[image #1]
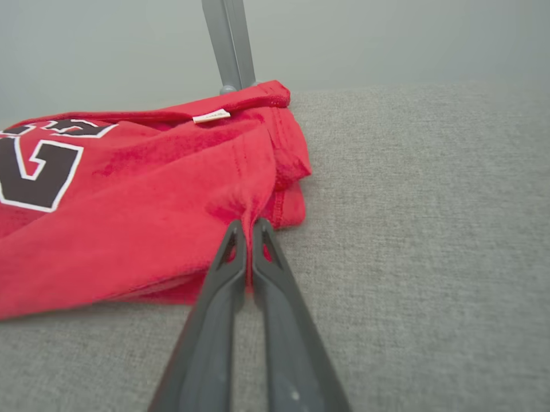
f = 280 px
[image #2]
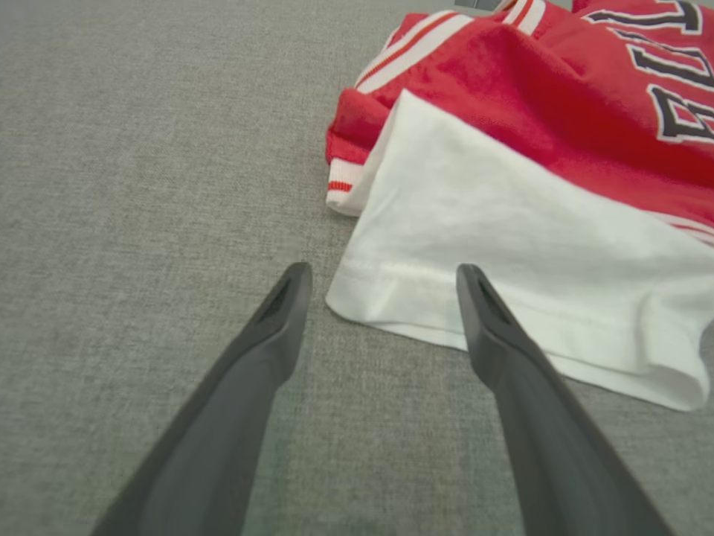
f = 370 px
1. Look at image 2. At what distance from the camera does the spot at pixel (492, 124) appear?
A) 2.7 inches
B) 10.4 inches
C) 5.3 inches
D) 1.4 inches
C
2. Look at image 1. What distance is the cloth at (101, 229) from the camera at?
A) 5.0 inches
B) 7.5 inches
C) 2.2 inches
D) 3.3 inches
A
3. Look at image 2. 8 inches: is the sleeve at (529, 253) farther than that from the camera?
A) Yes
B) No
B
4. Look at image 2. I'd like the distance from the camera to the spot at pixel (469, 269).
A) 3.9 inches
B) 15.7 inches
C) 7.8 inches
A
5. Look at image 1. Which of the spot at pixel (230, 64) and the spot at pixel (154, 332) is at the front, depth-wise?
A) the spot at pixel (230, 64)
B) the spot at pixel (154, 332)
B
